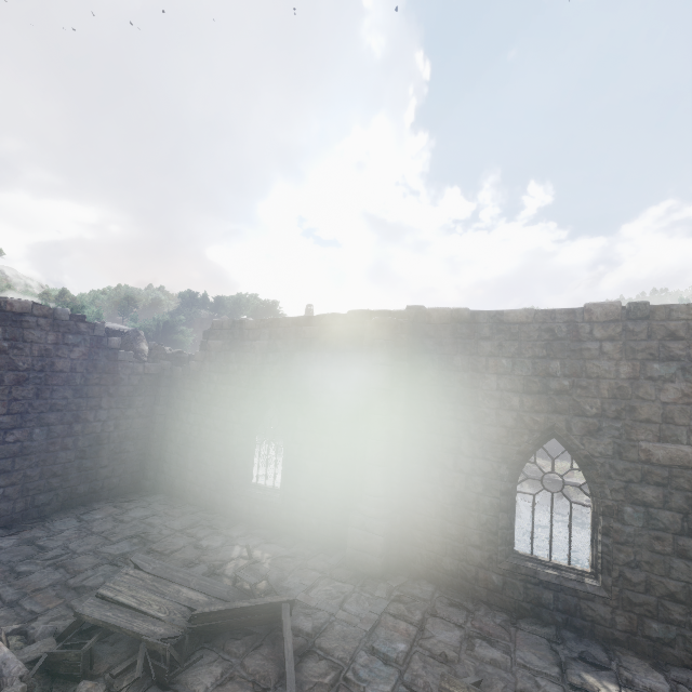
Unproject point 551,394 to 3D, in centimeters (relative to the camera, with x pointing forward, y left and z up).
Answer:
(789, -470, -110)

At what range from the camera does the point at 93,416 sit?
39.3 ft

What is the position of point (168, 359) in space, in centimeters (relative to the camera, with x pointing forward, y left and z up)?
(1397, 718, -55)

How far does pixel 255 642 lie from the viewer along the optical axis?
635cm

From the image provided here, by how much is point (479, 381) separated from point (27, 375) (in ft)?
42.5

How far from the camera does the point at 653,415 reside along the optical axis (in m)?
7.04

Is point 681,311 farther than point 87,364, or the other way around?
point 87,364

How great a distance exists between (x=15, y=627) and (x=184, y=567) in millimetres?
3113

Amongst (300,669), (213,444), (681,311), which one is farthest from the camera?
(213,444)

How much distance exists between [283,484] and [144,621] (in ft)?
16.6

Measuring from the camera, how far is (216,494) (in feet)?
40.0

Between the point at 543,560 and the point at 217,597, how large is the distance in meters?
7.08

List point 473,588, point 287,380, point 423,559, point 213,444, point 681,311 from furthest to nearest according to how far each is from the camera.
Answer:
point 213,444
point 287,380
point 423,559
point 473,588
point 681,311

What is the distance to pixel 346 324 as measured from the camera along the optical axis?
10461mm

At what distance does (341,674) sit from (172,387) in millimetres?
11368

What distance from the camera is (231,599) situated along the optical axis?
23.1 feet

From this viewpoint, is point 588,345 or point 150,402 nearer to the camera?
point 588,345

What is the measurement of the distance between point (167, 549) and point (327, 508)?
4498 millimetres

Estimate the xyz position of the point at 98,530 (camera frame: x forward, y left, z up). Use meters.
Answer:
(10.25, 7.32, -5.46)

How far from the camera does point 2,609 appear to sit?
688cm

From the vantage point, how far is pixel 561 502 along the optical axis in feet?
93.7

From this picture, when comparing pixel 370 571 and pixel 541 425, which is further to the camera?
pixel 370 571

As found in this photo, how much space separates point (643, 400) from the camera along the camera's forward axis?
281 inches
